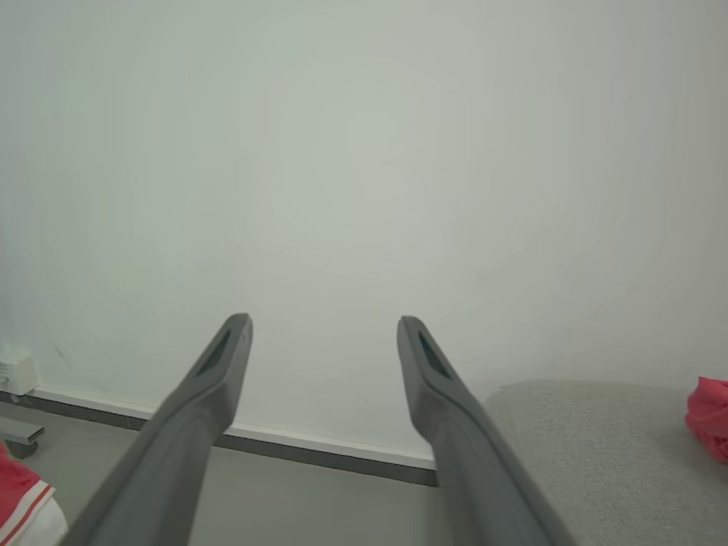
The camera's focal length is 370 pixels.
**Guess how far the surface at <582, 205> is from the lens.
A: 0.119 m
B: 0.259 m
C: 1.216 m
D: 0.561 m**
D

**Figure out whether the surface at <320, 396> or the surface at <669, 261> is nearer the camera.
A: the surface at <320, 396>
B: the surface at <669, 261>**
B

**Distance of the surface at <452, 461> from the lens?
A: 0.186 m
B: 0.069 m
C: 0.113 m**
B

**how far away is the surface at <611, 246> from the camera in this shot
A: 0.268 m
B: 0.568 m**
B

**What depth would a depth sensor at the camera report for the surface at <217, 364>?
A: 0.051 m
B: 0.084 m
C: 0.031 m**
B

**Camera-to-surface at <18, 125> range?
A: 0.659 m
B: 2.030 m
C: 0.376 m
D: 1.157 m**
A

